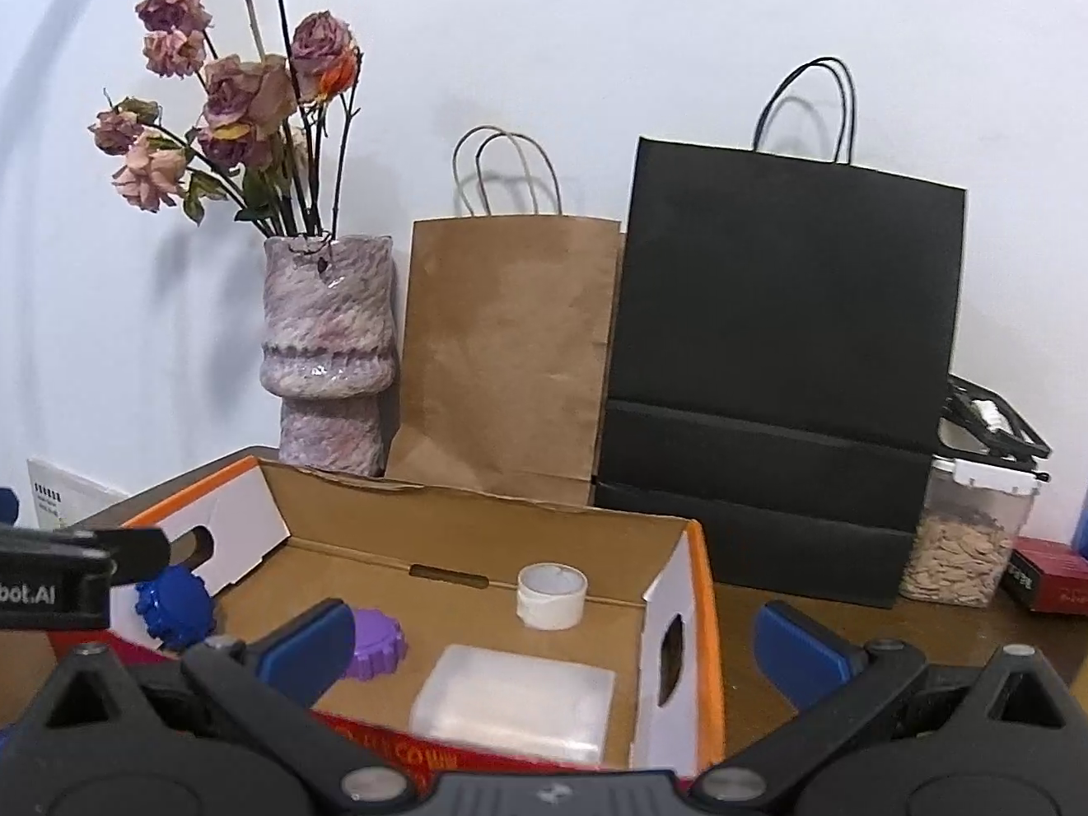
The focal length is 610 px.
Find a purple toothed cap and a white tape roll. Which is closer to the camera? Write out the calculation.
Purple toothed cap: pixel (379, 636), depth: about 32.6 cm
White tape roll: pixel (553, 592), depth: about 38.8 cm
Comparison: 32.6 < 38.8
Answer: purple toothed cap
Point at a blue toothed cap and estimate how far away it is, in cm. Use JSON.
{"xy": [173, 603], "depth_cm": 29.2}
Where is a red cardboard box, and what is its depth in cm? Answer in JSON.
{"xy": [1047, 577], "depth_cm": 39.3}
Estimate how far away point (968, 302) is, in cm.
45.2
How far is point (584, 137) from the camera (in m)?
0.507
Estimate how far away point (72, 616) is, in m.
0.118
